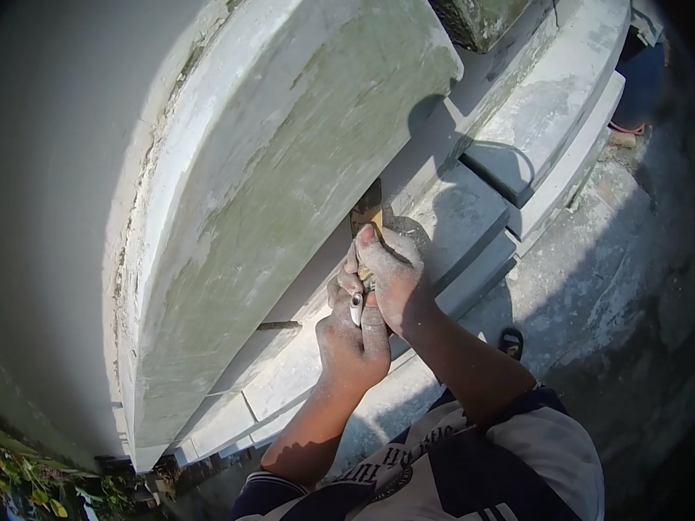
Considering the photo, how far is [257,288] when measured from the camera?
12.9 cm

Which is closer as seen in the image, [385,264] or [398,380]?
[385,264]

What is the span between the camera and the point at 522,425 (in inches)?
7.84

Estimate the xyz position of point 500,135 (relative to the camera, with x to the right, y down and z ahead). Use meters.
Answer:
(0.185, -0.149, 0.256)

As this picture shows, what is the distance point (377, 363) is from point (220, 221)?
0.197 meters

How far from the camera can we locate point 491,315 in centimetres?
112.5

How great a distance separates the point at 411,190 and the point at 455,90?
125 millimetres

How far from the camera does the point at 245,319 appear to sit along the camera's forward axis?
0.145 meters

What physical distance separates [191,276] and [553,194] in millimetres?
606

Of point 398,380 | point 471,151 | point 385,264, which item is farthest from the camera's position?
point 398,380

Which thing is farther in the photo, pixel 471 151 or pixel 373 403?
pixel 373 403

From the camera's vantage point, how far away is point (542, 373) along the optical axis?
36.44 inches

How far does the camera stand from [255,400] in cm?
47.8

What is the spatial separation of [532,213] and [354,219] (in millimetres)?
437

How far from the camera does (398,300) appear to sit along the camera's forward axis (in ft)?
0.716

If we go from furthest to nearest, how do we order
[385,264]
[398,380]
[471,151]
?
[398,380] → [471,151] → [385,264]

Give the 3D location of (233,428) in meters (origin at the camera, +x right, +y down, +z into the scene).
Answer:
(-0.274, 0.415, 0.519)

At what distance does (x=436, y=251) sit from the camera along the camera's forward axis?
11.79 inches

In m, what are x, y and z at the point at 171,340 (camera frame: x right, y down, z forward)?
(-0.095, 0.044, 0.118)

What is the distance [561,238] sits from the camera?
94.6 cm

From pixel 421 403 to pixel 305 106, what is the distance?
60.17 inches

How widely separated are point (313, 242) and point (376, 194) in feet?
0.436
